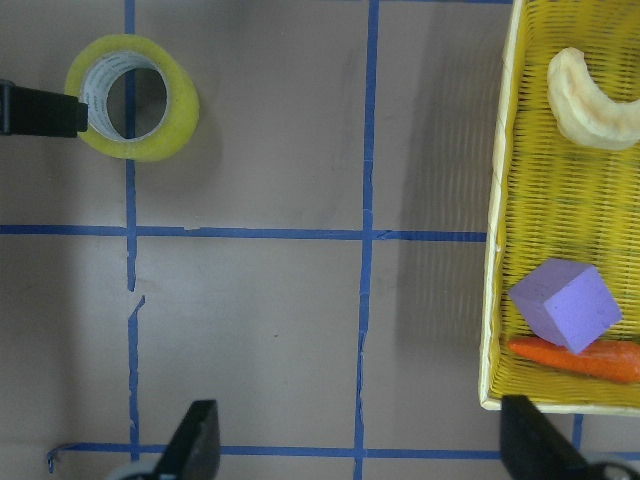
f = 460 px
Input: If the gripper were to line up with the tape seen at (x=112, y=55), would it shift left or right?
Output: left
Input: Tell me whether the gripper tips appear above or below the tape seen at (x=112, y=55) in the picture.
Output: below
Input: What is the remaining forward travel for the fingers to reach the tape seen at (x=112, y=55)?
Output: 28 centimetres
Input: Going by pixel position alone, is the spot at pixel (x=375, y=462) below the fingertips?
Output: yes
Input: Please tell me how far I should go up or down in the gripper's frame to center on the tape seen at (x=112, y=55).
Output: 20 centimetres up
